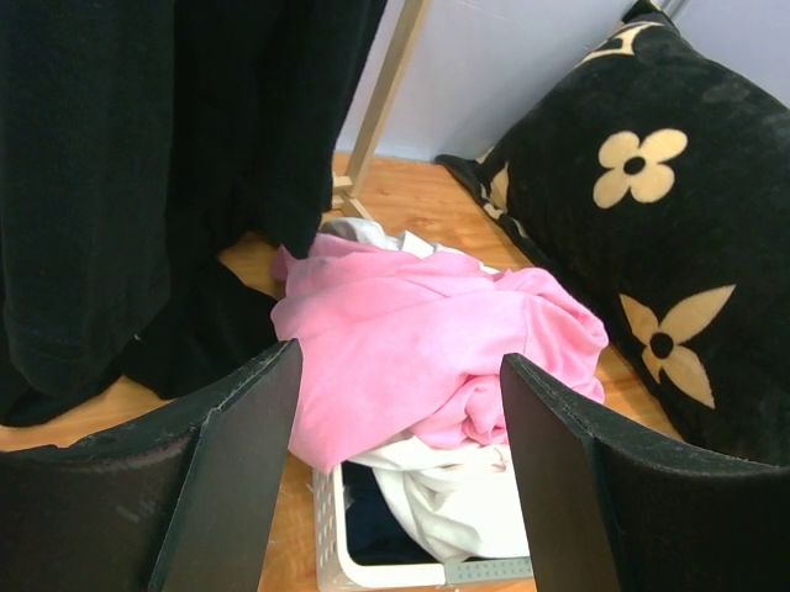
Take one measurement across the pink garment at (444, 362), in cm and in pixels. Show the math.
True size: about 13.7 cm
Edges: (429, 257), (456, 446)
Size in pixels = sqrt((456 - 429)^2 + (446 - 257)^2) = 191 px
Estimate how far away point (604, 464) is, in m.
0.073
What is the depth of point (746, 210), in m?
0.502
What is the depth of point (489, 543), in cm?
29.6
